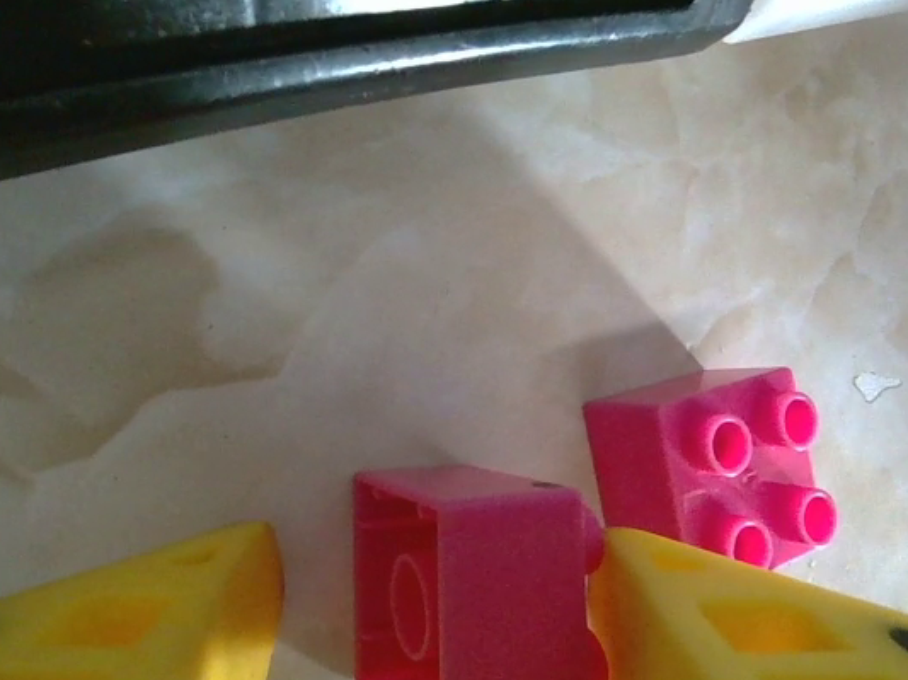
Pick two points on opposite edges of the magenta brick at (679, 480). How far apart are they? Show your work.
True size ≈ 3.6 cm
Edge pixels: (599, 496), (810, 455)
Apparent size = √((810 − 599)² + (496 − 455)²) = 215 px
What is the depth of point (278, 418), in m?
0.098
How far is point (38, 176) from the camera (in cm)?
8.9
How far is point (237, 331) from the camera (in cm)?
9.7
